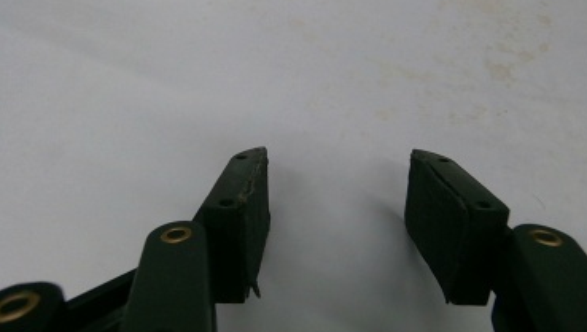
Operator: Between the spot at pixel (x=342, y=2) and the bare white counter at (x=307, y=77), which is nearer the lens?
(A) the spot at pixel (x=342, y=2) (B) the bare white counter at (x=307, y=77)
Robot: (B) the bare white counter at (x=307, y=77)
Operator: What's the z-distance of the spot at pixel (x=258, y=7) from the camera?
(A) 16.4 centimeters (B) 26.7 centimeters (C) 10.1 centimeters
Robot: (A) 16.4 centimeters
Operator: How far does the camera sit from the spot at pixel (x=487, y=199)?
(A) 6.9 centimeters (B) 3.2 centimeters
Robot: (A) 6.9 centimeters
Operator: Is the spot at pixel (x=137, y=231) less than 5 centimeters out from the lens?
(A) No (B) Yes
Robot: (A) No
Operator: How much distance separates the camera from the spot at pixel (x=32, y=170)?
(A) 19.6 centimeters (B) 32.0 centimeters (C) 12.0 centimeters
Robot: (C) 12.0 centimeters
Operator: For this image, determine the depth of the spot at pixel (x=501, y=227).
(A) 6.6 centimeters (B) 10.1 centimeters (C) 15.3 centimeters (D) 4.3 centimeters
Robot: (A) 6.6 centimeters
